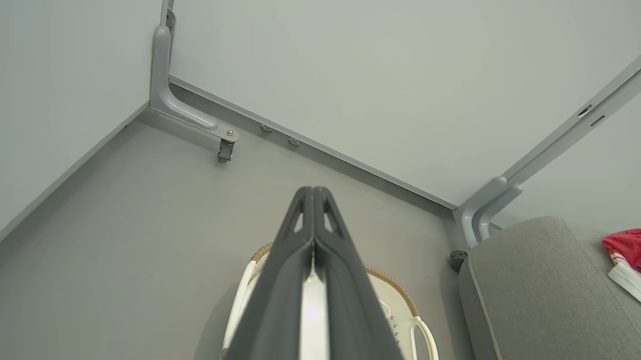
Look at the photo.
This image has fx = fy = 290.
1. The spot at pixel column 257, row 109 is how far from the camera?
About 76.0 cm.
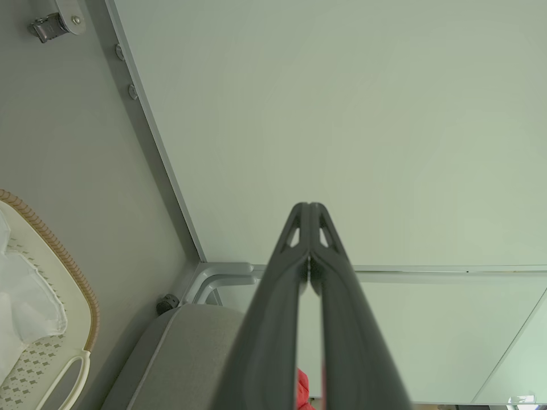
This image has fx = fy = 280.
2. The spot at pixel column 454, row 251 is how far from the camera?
About 78.2 cm.
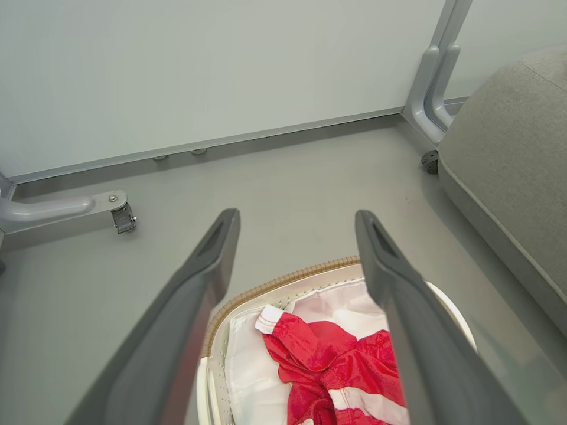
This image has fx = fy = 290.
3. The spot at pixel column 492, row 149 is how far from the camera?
About 46.3 cm.
